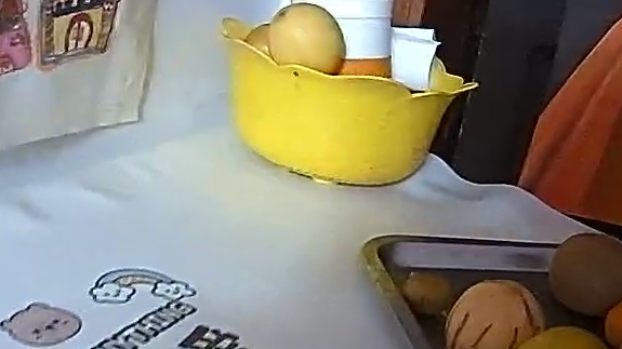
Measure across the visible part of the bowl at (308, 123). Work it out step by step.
Actual span: about 16.6 cm
Edge pixels: (231, 90), (435, 132)
Apparent span = sqrt((435 - 231)^2 + (132 - 90)^2) = 208 px
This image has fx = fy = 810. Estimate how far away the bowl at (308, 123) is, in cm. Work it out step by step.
Distance from the camera = focal length * actual span / apparent span = 810 * 16.6 / 208 = 64.6 cm
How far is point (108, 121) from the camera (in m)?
0.590
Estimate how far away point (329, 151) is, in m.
0.604
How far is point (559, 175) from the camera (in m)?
0.956
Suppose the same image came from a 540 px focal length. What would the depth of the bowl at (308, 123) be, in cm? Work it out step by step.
Distance from the camera = focal length * actual span / apparent span = 540 * 16.6 / 208 = 43.1 cm
